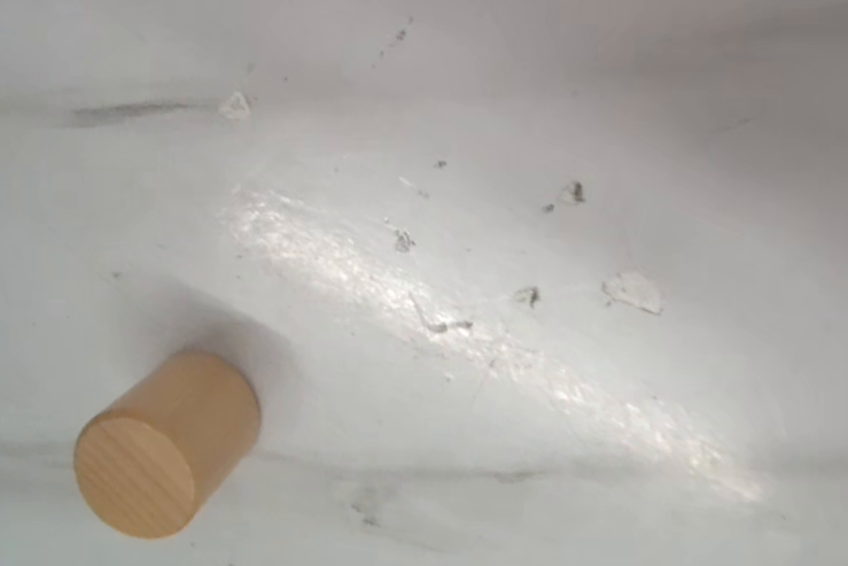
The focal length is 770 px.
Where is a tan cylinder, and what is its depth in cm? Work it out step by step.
Position in the image: (161, 447)
Edge pixels: (117, 400), (217, 485)
Size in pixels = √((217 - 117)² + (485 - 400)²) = 131 px
Physical size ≈ 2.7 cm
Depth = focal length · physical size / size in pixels = 770 · 2.7 / 131 = 15.9 cm
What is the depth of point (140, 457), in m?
0.162
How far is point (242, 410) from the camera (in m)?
0.182
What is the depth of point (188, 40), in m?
0.166
